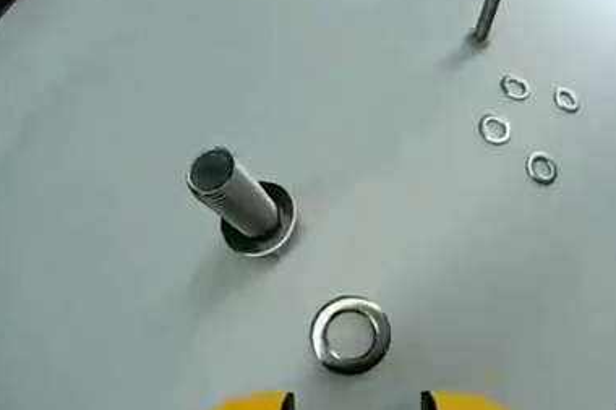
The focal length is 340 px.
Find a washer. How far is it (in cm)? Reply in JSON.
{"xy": [349, 365], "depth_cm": 15.0}
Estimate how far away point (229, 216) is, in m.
0.120
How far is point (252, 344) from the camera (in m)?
0.155
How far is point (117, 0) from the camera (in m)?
0.239
